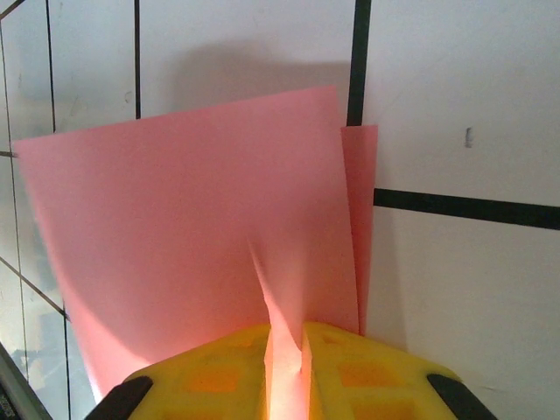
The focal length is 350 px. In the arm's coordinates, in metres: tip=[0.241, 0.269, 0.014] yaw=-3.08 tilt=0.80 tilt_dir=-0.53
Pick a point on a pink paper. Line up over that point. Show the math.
Pink paper: at (152, 206)
Where the gripper would land: (289, 340)
Offset right in the picture ≈ -0.045 m
Offset up in the picture ≈ 0.037 m
Picture right, in the arm's axes = (cos(yaw), sin(yaw)) = (cos(-3.08), sin(-3.08)) = (-0.998, -0.062)
Picture up, in the arm's axes = (-sin(yaw), cos(yaw)) = (0.062, -0.998)
Move = offset right × picture right + offset up × picture up = -0.045 × (-0.998, -0.062) + 0.037 × (0.062, -0.998) = (0.047, -0.034) m
Goal = tip + move = (0.241, 0.269) + (0.047, -0.034) = (0.288, 0.235) m
Distance to move = √(0.047² + (-0.034)²) = 0.058 m
Already lined up (within 0.02 m)? 0.058 ≥ 0.02, so no
